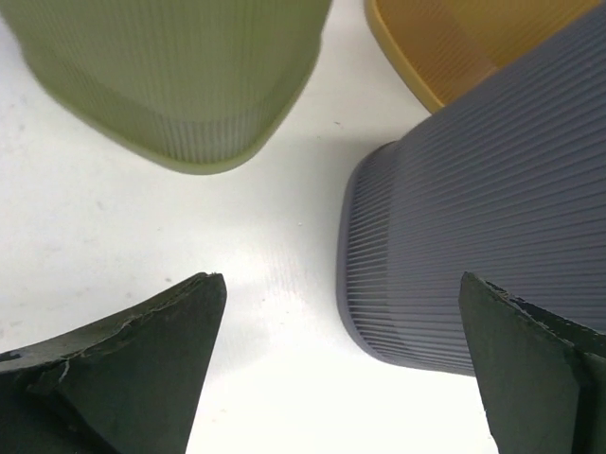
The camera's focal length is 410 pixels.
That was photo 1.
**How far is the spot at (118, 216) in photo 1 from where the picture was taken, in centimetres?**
Roughly 39.2 centimetres.

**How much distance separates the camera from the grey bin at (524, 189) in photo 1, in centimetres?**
It's about 20.3 centimetres away.

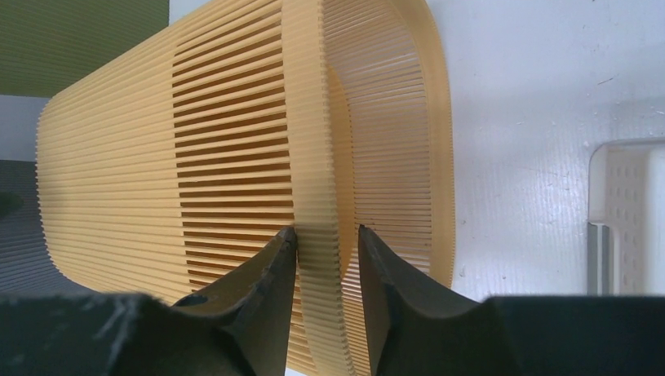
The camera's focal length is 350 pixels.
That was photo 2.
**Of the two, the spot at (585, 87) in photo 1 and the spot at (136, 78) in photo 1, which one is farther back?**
The spot at (136, 78) in photo 1 is deeper.

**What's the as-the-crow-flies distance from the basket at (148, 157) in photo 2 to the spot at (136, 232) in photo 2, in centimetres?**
It comes to 4.6 centimetres.

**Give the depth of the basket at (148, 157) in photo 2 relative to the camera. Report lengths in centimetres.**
The depth is 19.0 centimetres.

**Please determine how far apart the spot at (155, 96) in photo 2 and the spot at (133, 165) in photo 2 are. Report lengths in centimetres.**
approx 4.4 centimetres

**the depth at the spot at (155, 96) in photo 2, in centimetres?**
Approximately 18.3 centimetres.

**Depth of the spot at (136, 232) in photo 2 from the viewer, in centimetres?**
20.1 centimetres, roughly.

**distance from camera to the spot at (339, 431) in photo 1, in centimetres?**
It's 39.3 centimetres away.

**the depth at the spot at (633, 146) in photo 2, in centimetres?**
It's roughly 23.8 centimetres from the lens.

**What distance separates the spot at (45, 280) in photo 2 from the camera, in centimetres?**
The spot at (45, 280) in photo 2 sits about 43.7 centimetres away.

